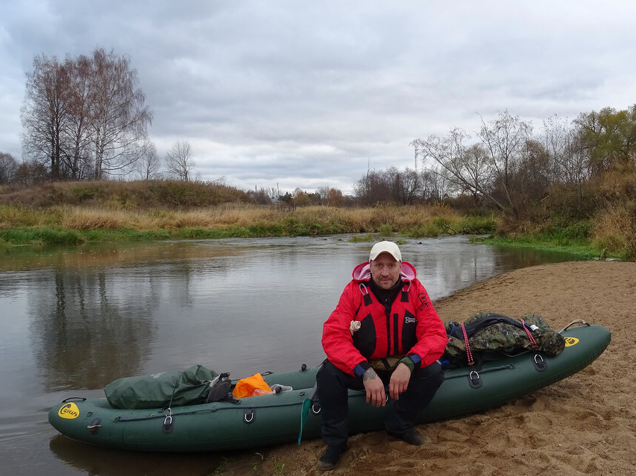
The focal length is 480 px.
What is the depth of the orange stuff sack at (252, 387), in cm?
368.9
